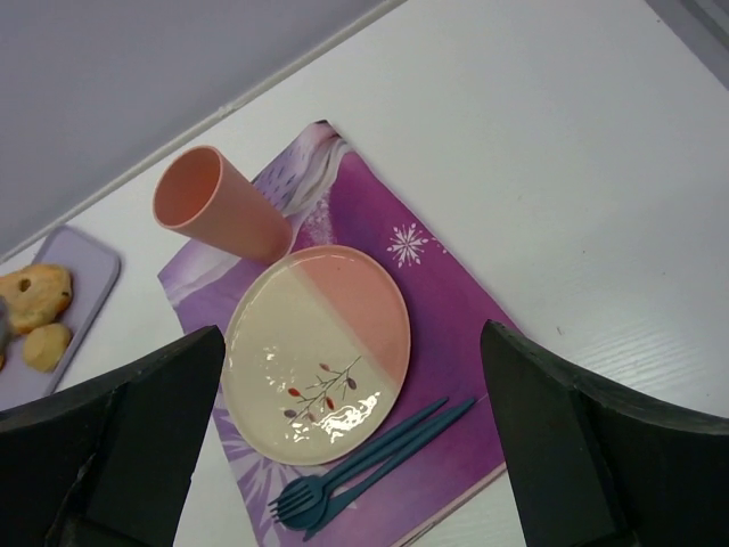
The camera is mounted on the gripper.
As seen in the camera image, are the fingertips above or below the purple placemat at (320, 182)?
below

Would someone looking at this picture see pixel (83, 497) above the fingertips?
no

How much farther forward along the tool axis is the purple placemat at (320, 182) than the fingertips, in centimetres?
32.1 centimetres

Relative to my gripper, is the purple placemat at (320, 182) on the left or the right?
left

